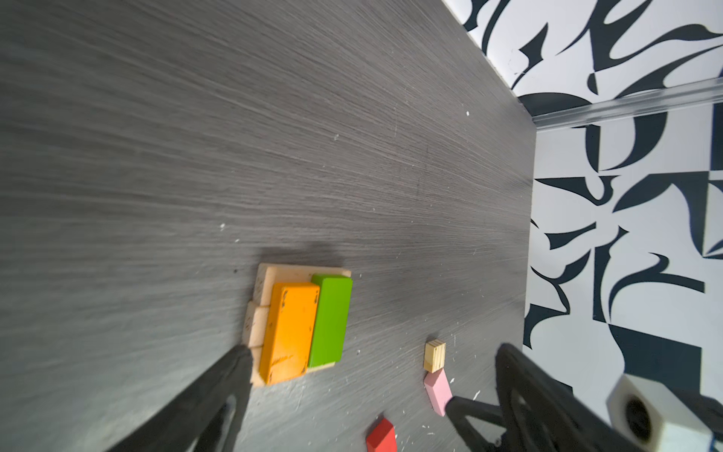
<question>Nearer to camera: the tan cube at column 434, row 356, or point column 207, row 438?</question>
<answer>Point column 207, row 438</answer>
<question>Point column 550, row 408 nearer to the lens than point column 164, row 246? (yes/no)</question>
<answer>Yes</answer>
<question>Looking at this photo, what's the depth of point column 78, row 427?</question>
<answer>Roughly 12.3 cm</answer>
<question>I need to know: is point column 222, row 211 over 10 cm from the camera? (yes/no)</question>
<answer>Yes</answer>
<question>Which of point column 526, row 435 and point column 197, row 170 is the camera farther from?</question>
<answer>Point column 197, row 170</answer>
